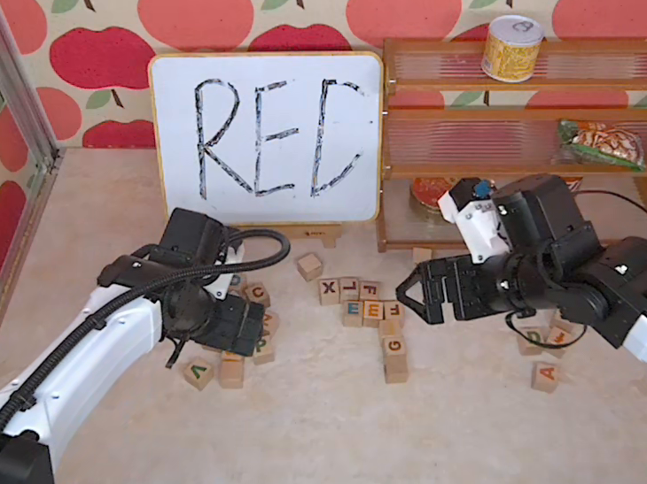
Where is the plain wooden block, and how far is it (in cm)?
(310, 268), 103.2 cm
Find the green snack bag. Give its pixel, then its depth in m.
(605, 141), 0.955 m
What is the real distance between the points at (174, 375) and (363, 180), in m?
0.410
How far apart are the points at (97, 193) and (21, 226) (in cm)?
15.4
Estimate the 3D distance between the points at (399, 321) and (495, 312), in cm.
30.4
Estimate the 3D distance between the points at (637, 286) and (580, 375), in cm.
47.6
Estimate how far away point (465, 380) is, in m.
0.937
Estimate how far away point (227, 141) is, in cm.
99.3
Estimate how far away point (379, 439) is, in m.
0.886
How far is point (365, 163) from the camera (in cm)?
101.3
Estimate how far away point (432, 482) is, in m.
0.849
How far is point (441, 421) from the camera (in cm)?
90.6
